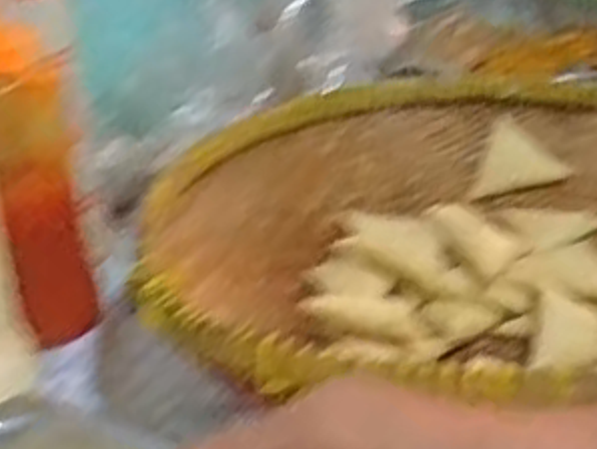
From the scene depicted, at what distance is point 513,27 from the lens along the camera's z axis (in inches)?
42.48

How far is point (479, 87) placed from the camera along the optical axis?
0.917 metres

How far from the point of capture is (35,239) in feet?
2.429

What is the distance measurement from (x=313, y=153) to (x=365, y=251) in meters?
0.129

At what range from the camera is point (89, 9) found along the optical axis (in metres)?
1.006

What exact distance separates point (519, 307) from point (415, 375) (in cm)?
22.4

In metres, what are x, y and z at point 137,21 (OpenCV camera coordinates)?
(-0.139, -0.177, 1.000)

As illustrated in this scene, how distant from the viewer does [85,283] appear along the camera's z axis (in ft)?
2.552

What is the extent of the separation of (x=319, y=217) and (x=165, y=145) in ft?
0.639

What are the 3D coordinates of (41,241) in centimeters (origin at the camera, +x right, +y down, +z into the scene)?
(-16.2, 1.0, 74.3)

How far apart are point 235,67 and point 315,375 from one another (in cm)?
49.5

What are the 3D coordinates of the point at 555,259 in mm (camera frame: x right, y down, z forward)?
(170, 23, 735)

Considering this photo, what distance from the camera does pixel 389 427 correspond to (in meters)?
0.294

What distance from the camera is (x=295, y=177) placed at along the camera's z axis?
33.48 inches

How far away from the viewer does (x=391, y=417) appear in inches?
11.66

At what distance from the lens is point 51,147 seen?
0.734 meters

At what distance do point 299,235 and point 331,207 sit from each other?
34 millimetres

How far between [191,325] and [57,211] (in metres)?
0.205
